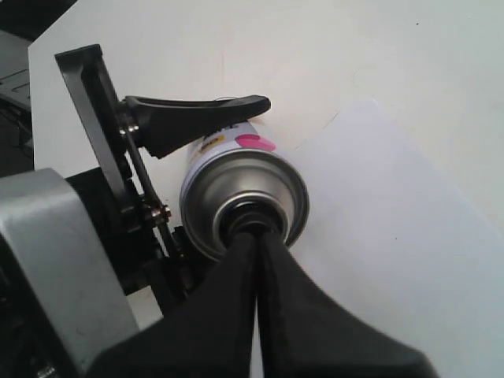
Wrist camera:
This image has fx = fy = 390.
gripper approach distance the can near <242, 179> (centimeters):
6.0
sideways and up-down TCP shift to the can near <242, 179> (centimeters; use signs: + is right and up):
(-0.5, 1.1)
